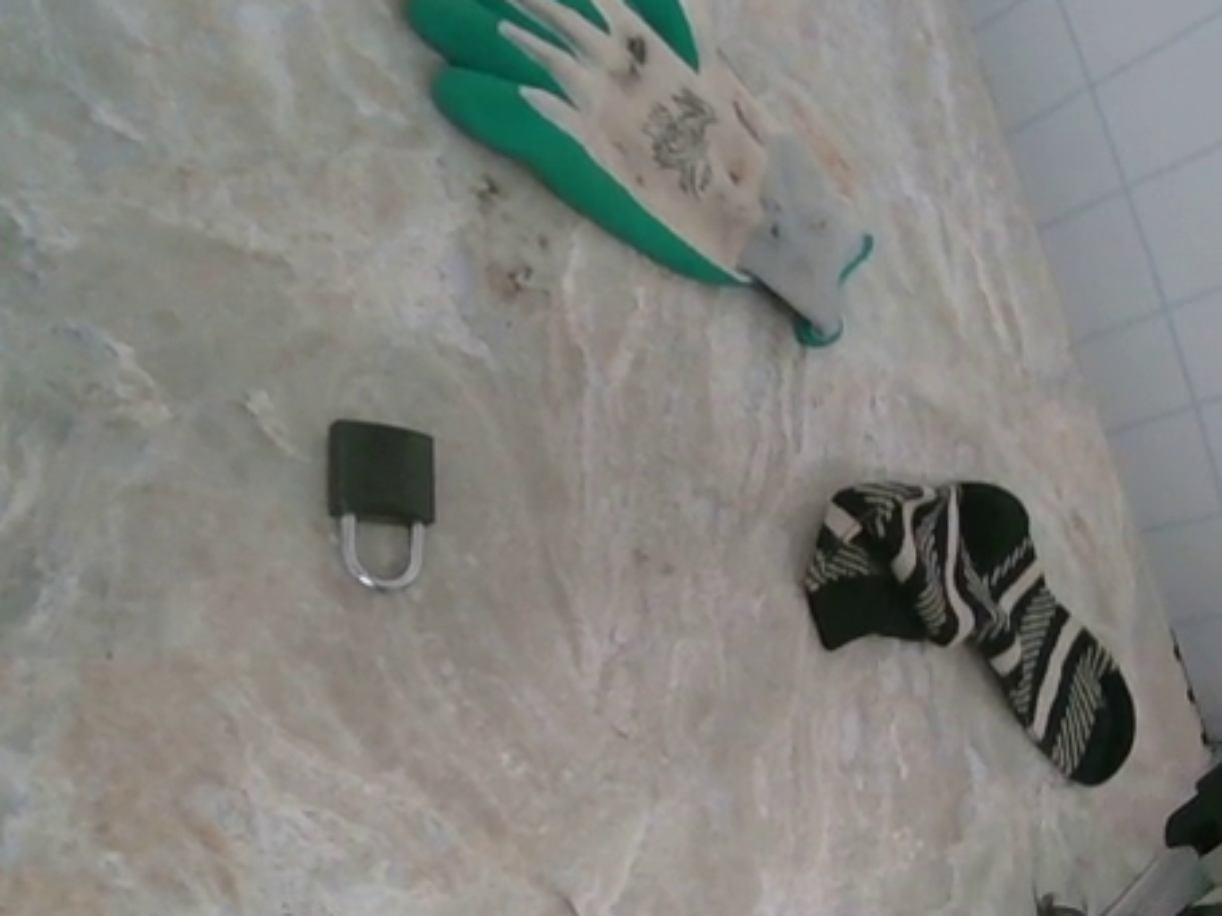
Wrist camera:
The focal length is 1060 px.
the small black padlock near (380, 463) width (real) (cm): 3.1
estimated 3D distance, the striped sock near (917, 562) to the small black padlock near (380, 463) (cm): 23.9
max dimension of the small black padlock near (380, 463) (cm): 4.9
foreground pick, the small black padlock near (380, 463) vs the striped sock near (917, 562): small black padlock
